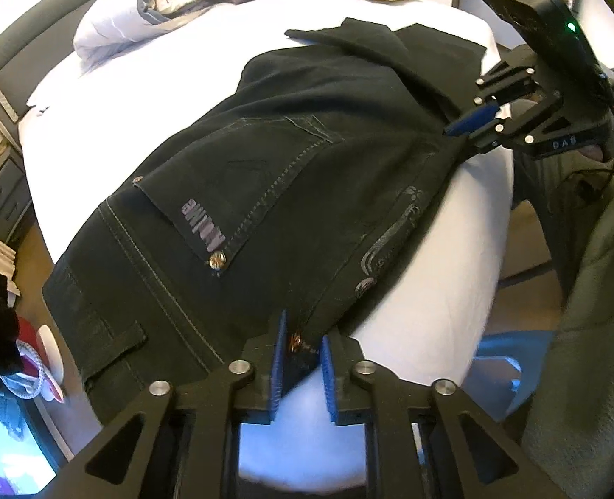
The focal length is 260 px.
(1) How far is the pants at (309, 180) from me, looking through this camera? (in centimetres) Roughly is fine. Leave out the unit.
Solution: 14
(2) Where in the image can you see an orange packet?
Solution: Not in view
